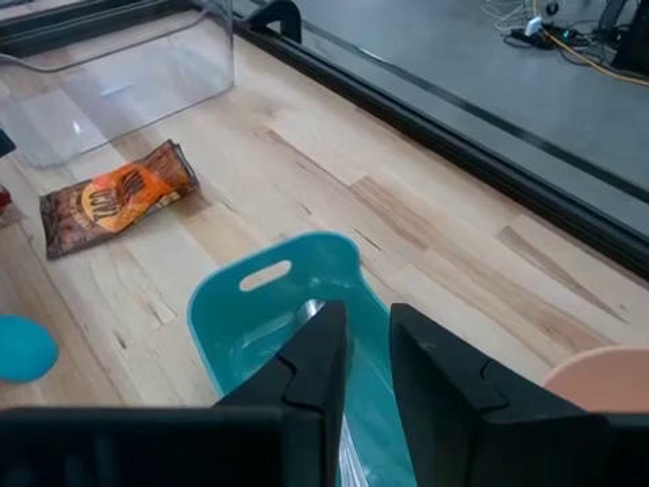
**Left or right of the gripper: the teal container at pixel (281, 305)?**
left

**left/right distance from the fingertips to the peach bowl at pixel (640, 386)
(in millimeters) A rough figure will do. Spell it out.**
one hundred thirty-five millimetres to the right

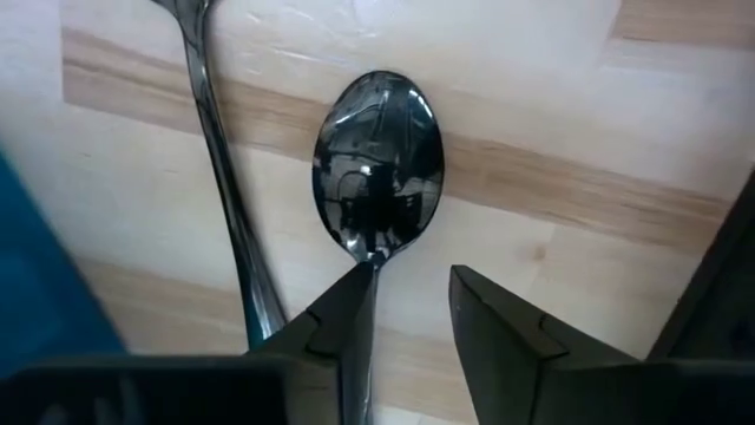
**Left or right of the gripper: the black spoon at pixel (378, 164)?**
left

